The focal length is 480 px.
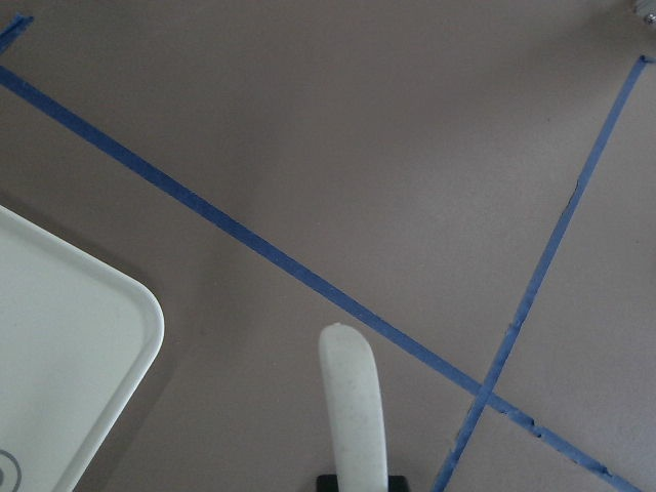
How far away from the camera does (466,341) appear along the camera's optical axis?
356 millimetres

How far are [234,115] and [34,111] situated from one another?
0.121 metres

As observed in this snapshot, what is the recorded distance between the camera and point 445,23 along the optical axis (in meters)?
0.381

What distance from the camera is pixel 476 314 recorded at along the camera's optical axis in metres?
0.361

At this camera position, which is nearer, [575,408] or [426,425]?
[426,425]

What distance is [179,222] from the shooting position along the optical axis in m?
0.307

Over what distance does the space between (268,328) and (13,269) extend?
0.154 meters

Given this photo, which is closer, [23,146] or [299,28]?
[23,146]

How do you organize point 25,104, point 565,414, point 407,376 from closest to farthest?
point 25,104
point 407,376
point 565,414

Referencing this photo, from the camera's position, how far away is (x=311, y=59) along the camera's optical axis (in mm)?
345

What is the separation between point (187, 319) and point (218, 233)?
5.9cm

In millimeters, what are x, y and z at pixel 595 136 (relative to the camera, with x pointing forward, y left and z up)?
(411, -230, 97)

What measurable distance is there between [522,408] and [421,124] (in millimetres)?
230

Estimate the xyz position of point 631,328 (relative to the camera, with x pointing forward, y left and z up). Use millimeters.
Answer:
(401, -256, -67)

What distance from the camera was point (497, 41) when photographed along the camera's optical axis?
393 mm

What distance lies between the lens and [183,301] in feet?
0.994

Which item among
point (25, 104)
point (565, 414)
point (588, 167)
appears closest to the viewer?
point (25, 104)

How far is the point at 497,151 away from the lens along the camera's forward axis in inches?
15.02

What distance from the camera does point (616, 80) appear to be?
0.425 m

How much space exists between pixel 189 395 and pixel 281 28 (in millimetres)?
259

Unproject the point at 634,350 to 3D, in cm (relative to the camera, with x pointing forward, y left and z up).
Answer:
(39.9, -25.8, -8.5)

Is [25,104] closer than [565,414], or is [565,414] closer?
[25,104]

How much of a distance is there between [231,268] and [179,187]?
0.204 feet
